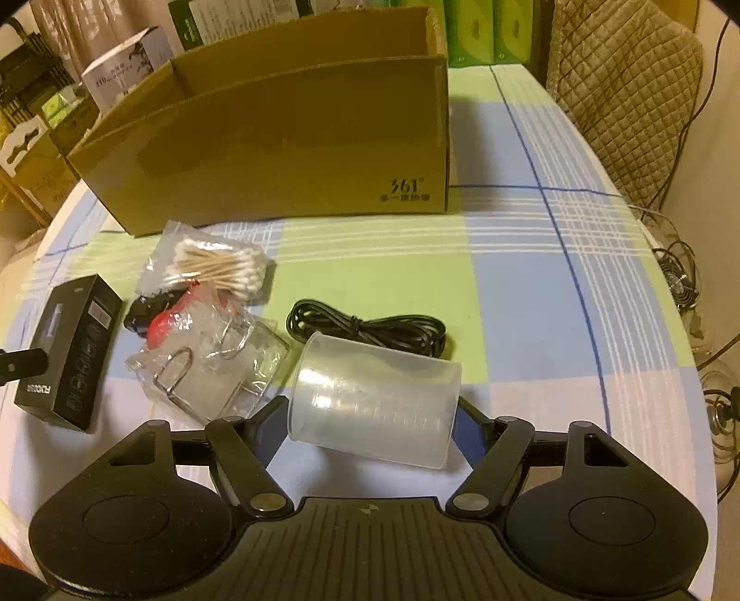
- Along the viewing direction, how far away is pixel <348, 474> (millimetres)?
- about 174 mm
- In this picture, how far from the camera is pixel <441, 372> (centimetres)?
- about 13 cm
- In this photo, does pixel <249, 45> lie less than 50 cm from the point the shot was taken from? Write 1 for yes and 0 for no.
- 1
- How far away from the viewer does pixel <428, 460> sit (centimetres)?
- about 13 cm
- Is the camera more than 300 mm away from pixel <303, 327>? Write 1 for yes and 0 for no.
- 0
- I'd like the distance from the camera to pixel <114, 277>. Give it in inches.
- about 11 in
